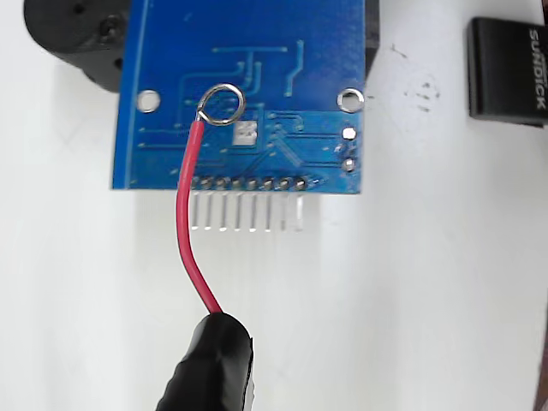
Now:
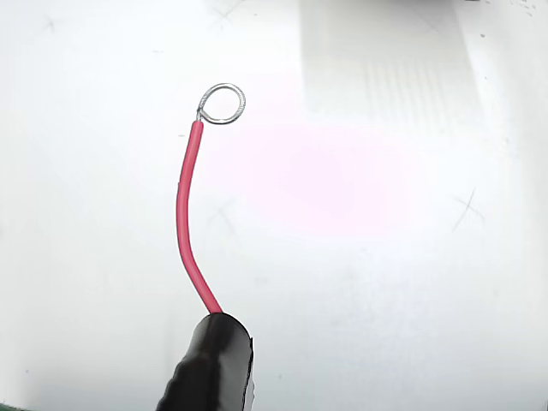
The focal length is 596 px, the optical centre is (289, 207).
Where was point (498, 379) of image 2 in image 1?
out of view
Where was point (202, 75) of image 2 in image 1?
[51, 221]
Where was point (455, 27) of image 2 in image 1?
hidden
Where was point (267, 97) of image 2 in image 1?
[105, 251]
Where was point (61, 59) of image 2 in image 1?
out of view
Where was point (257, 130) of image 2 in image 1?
[98, 288]
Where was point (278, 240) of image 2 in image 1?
[120, 391]
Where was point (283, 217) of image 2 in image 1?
[122, 373]
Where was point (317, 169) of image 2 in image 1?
[148, 332]
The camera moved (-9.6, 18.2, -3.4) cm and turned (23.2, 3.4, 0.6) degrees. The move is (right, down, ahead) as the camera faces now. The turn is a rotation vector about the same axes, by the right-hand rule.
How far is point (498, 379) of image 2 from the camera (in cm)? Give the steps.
Match in image 1: out of view, so can't triangulate
Estimated depth ≈ 22.1 cm
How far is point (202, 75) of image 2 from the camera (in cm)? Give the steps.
Match in image 1: (51, 221)
Lens distortion: too large to triangulate
Estimated depth ≈ 28.3 cm
